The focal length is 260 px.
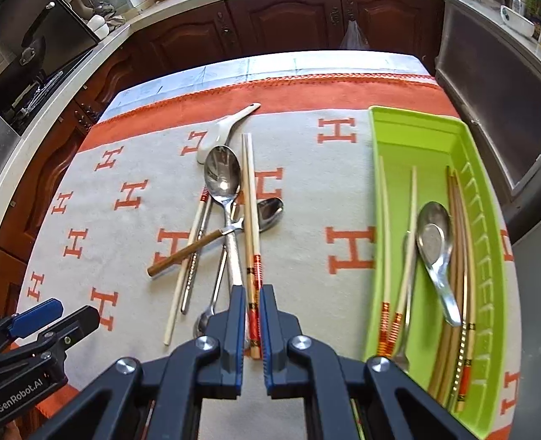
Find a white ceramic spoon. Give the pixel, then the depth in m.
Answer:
(223, 129), 0.295 m

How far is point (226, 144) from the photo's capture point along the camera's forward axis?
29.9 centimetres

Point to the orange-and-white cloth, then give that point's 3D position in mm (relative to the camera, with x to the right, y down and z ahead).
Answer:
(116, 238), at (-185, 22, 269)

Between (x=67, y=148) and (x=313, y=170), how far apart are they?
0.584 metres

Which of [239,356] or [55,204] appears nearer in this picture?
[239,356]

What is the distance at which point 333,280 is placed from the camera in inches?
8.15

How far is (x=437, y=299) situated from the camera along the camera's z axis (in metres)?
0.179

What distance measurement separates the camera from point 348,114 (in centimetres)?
29.8

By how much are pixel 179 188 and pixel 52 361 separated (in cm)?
23.3

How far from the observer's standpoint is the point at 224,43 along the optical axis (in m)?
0.729

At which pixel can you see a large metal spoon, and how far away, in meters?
[223, 180], 0.258 meters

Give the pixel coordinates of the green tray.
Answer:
[485,255]

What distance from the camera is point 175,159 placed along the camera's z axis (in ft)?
1.023

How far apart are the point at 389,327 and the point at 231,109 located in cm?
32.8

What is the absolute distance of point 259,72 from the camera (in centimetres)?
39.0

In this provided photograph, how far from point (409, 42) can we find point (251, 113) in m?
0.807

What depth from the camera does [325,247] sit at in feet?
0.729

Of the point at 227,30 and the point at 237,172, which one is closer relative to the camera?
the point at 237,172

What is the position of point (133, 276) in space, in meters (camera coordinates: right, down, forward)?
(-0.145, 0.060, 0.240)

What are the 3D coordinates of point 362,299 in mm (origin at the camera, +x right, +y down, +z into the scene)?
(76, 64, 195)

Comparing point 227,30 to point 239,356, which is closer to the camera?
point 239,356
